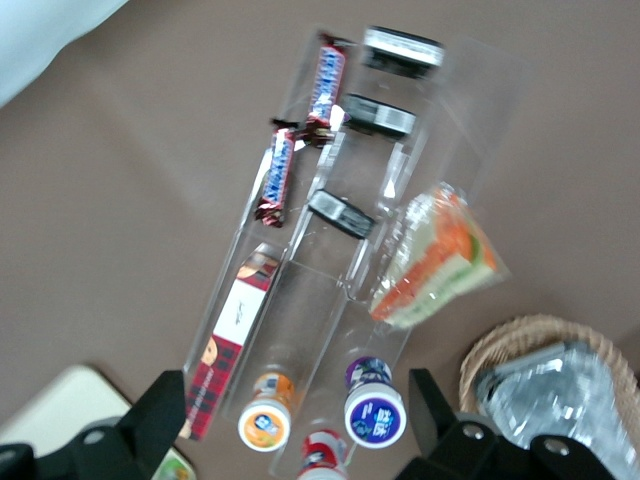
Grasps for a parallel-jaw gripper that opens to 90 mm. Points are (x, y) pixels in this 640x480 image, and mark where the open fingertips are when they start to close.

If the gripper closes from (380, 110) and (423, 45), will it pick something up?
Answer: No

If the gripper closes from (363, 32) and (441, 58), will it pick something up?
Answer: Yes

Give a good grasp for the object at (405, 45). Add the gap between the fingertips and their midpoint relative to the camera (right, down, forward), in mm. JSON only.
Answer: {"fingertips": [[372, 86], [424, 27]], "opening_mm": 82, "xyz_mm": [80, -198, 414]}

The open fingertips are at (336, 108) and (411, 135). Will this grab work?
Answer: Yes

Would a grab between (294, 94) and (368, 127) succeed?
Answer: No

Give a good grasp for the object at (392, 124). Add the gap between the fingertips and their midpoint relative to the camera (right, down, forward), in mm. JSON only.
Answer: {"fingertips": [[367, 145], [381, 97]], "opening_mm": 53, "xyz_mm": [55, -131, 424]}

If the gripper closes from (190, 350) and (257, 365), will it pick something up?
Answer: Yes

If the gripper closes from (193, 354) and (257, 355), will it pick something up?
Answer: Yes

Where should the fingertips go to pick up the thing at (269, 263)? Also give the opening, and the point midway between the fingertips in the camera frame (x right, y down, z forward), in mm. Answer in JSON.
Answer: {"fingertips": [[200, 330], [263, 351]], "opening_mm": 85, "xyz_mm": [-119, 130, 495]}

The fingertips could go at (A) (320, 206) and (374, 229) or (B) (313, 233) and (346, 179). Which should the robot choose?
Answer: B

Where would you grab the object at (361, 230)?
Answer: [[328, 232], [352, 193]]

